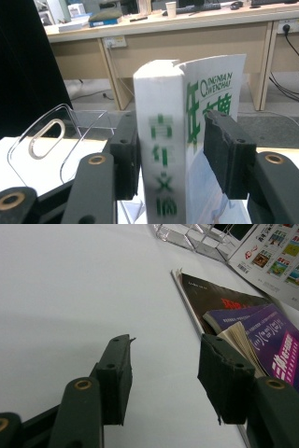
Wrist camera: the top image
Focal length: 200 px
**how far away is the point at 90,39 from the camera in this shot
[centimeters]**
159.2 cm.

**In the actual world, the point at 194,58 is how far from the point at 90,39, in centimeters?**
81.1 cm.

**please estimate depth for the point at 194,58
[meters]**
1.475 m.

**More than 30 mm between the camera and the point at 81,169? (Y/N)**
Y.

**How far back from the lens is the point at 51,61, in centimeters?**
134.7 cm.

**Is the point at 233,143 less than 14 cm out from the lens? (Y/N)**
Y.

